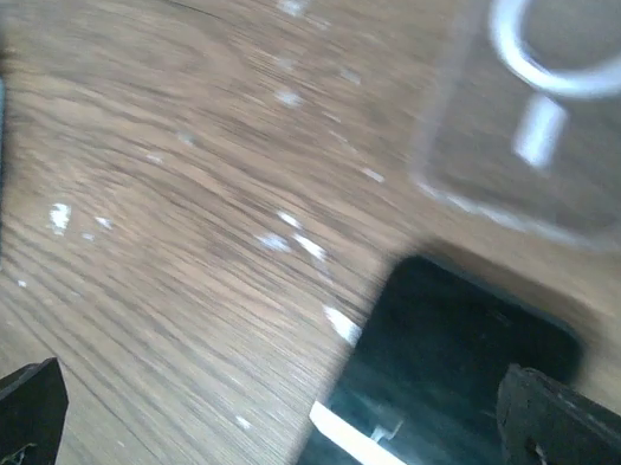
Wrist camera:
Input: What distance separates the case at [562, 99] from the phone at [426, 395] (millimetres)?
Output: approximately 113 mm
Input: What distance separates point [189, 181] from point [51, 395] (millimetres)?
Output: approximately 161 mm
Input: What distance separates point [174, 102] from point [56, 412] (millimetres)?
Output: approximately 190 mm
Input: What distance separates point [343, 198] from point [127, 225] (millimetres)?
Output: approximately 133 mm
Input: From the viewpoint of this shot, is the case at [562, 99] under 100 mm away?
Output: no
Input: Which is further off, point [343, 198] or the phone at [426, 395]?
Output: point [343, 198]
